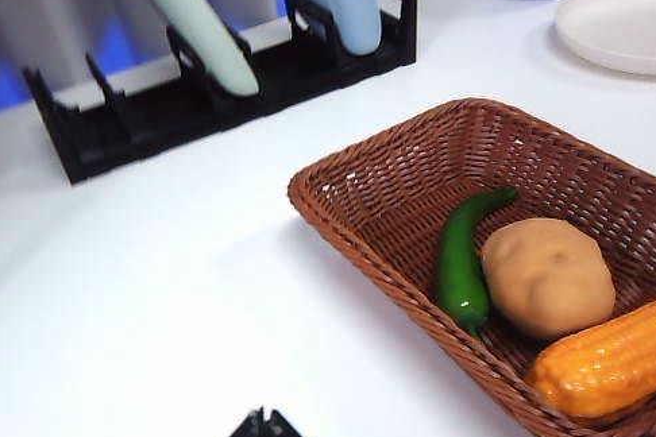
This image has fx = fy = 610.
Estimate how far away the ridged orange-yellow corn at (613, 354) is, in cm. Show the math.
Actual size ~ 4.6 cm
Edges: (601, 324), (635, 409)
Apparent size = sqrt((635 - 601)**2 + (409 - 324)**2) = 92 px
Depth = focal length * actual size / apparent size = 610 * 4.6 / 92 = 30.5 cm
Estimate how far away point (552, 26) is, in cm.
69.7
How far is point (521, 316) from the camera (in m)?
0.356
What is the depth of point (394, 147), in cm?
48.9
